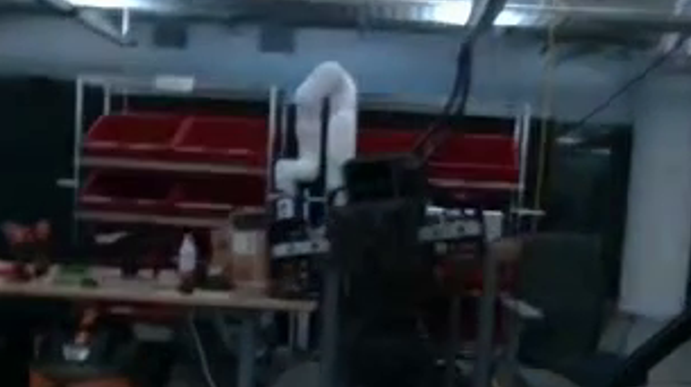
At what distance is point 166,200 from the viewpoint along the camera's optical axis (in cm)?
365.5

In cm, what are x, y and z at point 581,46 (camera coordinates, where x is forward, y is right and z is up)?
(474.5, 149.6, 92.2)

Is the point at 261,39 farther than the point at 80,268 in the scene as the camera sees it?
Yes

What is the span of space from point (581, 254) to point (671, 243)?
141.4cm

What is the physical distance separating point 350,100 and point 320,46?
2423mm

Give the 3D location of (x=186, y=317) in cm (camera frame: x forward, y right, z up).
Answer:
(315.6, -68.6, -54.4)

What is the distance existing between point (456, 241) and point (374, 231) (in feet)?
0.28

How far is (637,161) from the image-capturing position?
15.230 feet

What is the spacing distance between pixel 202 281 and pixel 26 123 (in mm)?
1599

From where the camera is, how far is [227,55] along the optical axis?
483.8cm

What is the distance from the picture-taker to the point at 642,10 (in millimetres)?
4546

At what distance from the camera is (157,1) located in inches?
187.34

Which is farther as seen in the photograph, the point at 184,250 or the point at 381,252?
the point at 184,250

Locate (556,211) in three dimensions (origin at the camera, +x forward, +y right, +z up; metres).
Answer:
(4.618, 1.330, -0.121)

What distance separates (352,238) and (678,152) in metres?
4.59

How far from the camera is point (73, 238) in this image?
3.51 m

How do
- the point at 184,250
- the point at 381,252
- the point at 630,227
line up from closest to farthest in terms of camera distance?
the point at 381,252 < the point at 184,250 < the point at 630,227

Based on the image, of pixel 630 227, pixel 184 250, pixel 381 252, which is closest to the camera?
pixel 381 252

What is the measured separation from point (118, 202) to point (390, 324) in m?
3.18

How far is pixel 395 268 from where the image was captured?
571 millimetres

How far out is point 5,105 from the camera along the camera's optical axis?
4015 mm

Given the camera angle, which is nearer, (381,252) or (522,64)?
(381,252)

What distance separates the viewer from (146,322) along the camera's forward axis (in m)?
3.18
